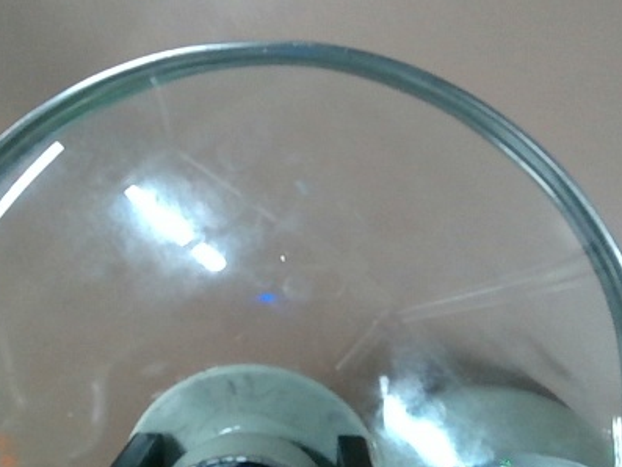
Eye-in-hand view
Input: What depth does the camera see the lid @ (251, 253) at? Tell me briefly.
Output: Roughly 222 mm from the viewpoint.
